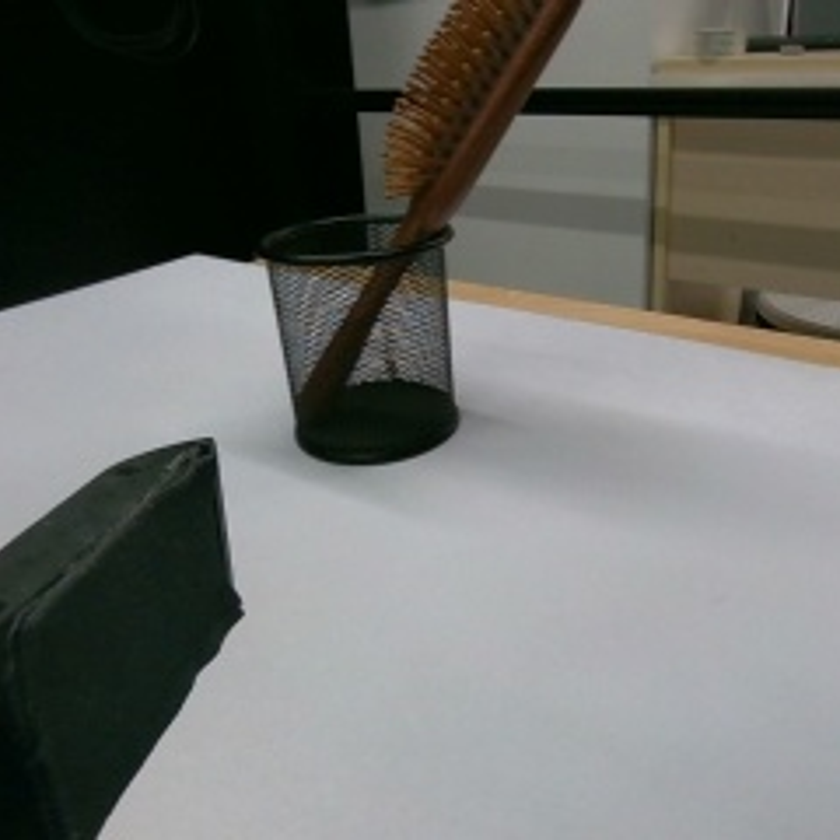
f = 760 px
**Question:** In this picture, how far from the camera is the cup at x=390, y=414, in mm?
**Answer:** Roughly 350mm.

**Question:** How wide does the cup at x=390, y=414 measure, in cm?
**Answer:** Roughly 7.7cm.

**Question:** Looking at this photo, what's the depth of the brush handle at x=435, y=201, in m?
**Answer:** Roughly 0.314m.

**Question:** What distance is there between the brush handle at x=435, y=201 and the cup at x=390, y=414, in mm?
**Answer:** Roughly 98mm.

